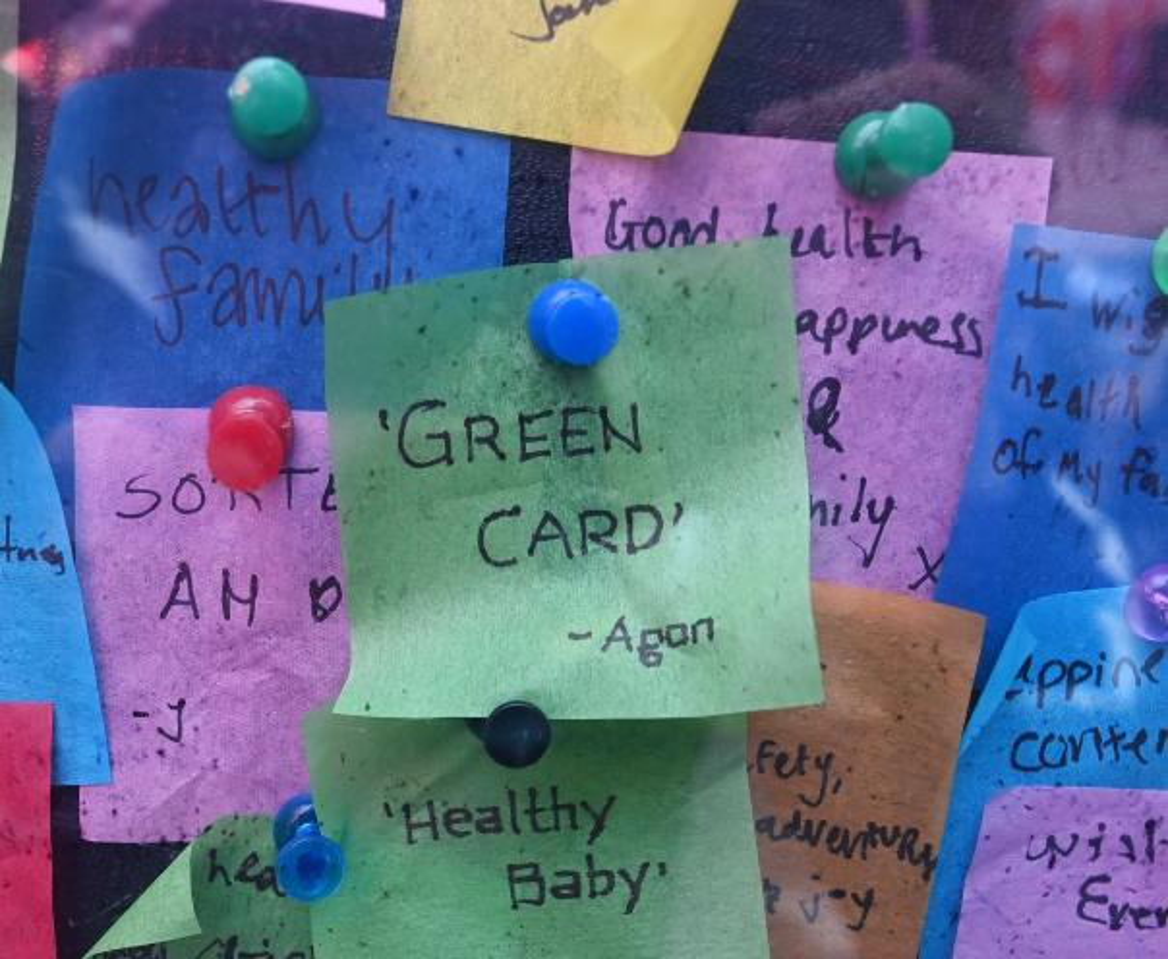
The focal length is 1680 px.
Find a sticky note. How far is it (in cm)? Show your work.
Location: (575, 494)
Opposite edges: (343, 513), (803, 478)
Size in the image = sqrt((803 - 343)**2 + (513 - 478)**2) = 461 px
Physical size ~ 5.2 cm
Depth = focal length * physical size / size in the image = 1680 * 5.2 / 461 = 19.0 cm
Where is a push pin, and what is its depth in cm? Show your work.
Location: (892, 149)
Opposite edges: (836, 174), (952, 124)
Size in the image = sqrt((952 - 836)**2 + (174 - 124)**2) = 126 px
Physical size ~ 1.4 cm
Depth = focal length * physical size / size in the image = 1680 * 1.4 / 126 = 18.7 cm
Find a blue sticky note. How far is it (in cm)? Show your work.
Location: (227, 240)
Opposite edges: (22, 310), (509, 151)
Size in the image = sqrt((509 - 22)**2 + (310 - 151)**2) = 512 px
Physical size ~ 5.7 cm
Depth = focal length * physical size / size in the image = 1680 * 5.7 / 512 = 18.7 cm
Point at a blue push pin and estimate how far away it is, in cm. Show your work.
Location: (306, 851)
Opposite edges: (292, 797), (318, 898)
Size in the image = sqrt((318 - 292)**2 + (898 - 797)**2) = 104 px
Physical size ~ 1.2 cm
Depth = focal length * physical size / size in the image = 1680 * 1.2 / 104 = 19.4 cm
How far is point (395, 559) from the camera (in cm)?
18.9
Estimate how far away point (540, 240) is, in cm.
18.9
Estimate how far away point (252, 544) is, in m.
0.191
